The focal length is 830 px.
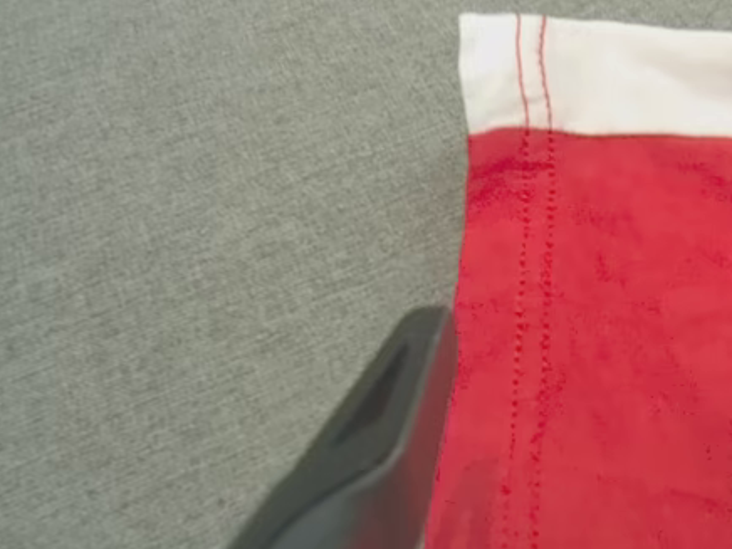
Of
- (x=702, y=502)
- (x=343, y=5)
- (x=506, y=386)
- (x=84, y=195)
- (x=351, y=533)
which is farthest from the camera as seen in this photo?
(x=343, y=5)

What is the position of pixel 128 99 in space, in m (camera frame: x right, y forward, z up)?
(-0.059, 0.236, 0.045)

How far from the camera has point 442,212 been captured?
0.19m

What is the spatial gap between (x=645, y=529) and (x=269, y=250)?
10.5 centimetres

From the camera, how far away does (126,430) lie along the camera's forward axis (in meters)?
0.18

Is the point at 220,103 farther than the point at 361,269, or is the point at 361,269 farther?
the point at 220,103

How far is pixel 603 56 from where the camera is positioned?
0.18m

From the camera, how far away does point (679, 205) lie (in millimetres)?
169

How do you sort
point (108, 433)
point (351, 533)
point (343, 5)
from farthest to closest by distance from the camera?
point (343, 5) → point (108, 433) → point (351, 533)

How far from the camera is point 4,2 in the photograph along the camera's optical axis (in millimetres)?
284

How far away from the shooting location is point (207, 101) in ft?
0.75

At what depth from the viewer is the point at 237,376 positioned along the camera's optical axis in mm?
183

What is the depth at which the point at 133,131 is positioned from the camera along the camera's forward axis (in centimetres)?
22.9

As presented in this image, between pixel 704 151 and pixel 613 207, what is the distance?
0.079ft

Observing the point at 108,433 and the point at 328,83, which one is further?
the point at 328,83

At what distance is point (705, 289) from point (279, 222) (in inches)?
3.89

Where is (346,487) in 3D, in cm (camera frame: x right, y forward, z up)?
(-0.2, 8.1, -2.0)

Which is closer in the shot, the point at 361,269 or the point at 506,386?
the point at 506,386

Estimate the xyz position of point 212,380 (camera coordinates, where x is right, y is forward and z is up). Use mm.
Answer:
(-30, 184, -22)

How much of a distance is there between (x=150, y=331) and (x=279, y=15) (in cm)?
10.1

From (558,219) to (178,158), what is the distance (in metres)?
0.10

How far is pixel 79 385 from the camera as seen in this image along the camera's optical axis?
7.52 inches
